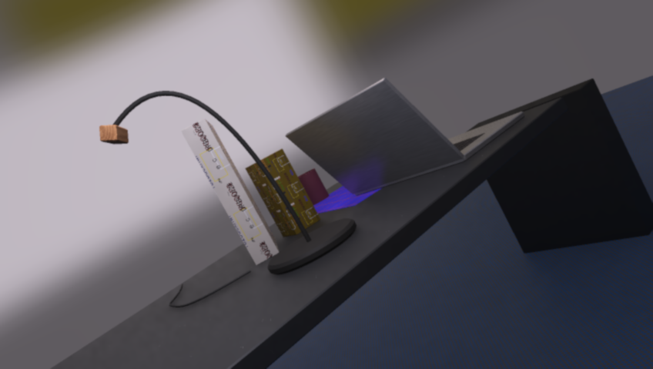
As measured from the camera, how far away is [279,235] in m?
1.310

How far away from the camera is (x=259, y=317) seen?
72.1 cm

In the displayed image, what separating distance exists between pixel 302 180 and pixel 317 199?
0.067 meters

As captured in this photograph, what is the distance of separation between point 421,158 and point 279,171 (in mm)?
315

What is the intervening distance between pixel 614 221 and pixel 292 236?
65.13 inches

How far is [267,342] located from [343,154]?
0.600m

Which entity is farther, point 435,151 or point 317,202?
point 317,202

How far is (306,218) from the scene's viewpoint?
47.71 inches

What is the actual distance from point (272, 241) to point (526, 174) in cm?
170.1

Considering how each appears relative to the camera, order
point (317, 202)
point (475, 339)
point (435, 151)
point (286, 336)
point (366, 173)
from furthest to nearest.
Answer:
point (475, 339), point (317, 202), point (366, 173), point (435, 151), point (286, 336)

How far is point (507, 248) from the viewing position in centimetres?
282.9

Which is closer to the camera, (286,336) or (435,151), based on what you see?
(286,336)

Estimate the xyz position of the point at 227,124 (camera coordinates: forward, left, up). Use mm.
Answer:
(918, 164, 99)

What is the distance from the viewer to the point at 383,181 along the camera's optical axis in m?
1.184

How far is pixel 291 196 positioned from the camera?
1203mm

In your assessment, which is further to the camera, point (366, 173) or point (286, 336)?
point (366, 173)

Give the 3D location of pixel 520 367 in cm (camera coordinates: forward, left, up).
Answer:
(181.2, -63.5, -59.7)

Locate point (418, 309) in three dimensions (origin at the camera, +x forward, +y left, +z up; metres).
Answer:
(2.677, -0.444, -0.603)

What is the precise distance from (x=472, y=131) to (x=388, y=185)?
0.742ft

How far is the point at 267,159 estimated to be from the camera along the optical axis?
3.904 feet

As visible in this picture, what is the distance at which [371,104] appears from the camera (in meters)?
1.002

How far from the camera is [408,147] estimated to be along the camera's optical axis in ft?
3.451

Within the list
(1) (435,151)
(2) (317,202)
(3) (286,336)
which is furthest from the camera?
(2) (317,202)
